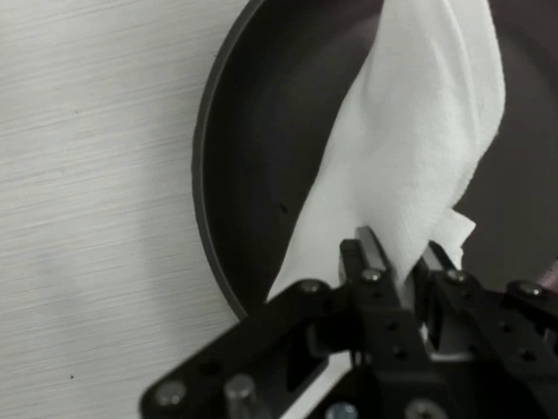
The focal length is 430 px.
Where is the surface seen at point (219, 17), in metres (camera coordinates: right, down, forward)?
(-0.040, -0.131, 0.295)

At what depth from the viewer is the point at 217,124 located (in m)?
0.268

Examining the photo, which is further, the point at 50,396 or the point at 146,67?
the point at 50,396

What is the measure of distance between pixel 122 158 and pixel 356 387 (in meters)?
0.275

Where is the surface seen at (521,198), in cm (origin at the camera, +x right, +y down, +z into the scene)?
(17.7, -0.8, 30.0)

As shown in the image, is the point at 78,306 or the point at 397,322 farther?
the point at 78,306

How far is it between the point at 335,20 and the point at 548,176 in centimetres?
18.8

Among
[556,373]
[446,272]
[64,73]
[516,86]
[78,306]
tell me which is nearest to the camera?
[556,373]

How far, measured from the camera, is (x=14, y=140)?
0.323 metres

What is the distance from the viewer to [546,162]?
294 millimetres

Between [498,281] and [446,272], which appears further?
[498,281]

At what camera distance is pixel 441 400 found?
72 millimetres

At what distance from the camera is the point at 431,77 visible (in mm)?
146

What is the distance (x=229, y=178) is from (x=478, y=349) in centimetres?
21.7

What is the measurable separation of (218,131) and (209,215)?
0.174ft

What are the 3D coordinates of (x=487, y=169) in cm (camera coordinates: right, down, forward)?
(15.0, -2.9, 29.8)

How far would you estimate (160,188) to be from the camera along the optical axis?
32.1 centimetres

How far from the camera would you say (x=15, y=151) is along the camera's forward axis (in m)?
0.324

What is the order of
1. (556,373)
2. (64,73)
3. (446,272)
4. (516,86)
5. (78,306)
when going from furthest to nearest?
(78,306), (64,73), (516,86), (446,272), (556,373)

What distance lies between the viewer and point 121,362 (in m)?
0.350

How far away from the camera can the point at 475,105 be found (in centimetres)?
14.4

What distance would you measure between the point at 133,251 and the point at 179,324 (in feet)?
0.219

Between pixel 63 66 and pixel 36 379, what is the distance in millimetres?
246
